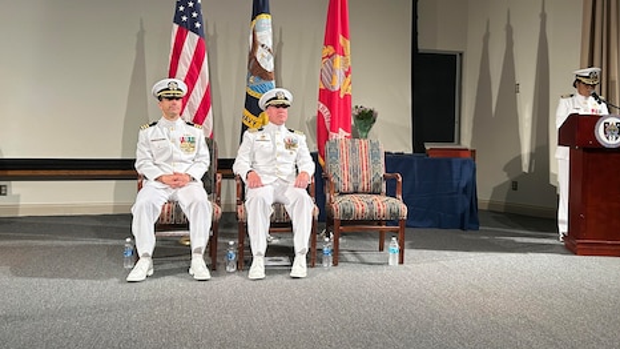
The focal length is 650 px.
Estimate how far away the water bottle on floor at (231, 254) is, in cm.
467.2
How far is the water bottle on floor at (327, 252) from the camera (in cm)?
485.2
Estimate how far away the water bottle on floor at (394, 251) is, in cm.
495.3
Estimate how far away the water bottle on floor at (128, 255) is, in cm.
464.1
